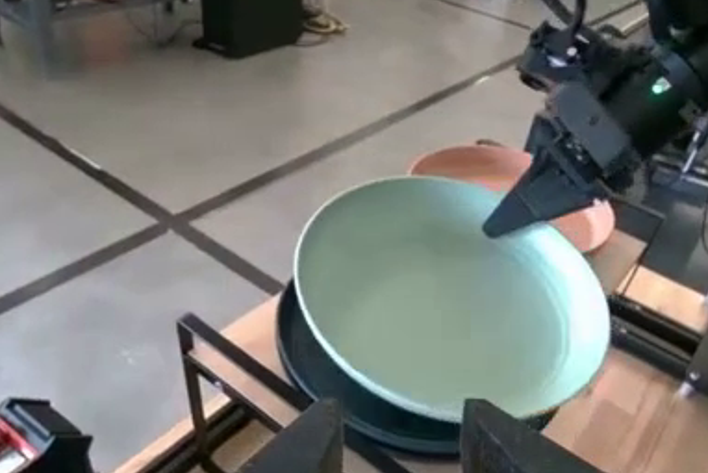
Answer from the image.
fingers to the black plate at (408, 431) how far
23.5 cm in a straight line.
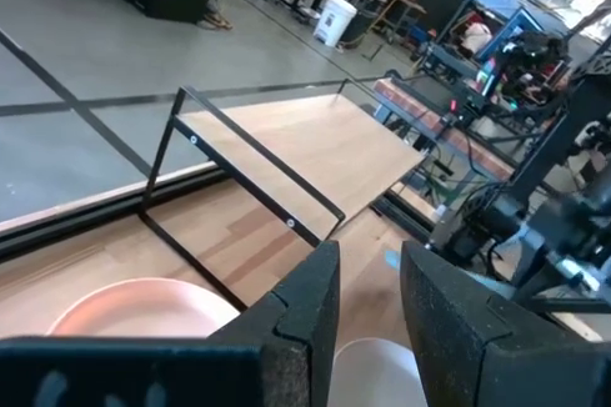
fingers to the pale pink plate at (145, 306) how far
35.9 cm in a straight line.
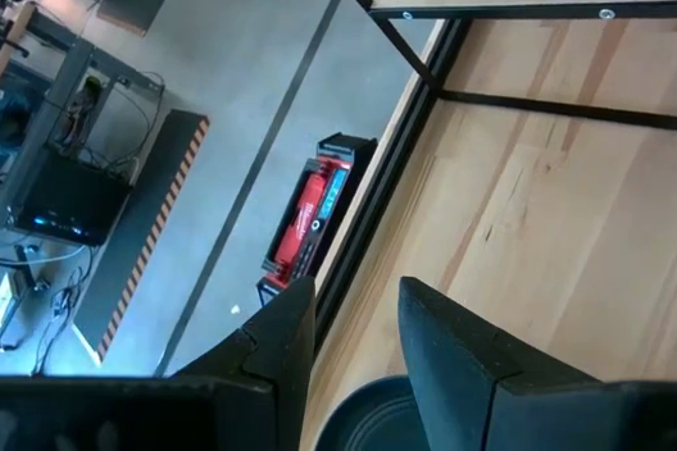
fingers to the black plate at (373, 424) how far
29.2 cm in a straight line.
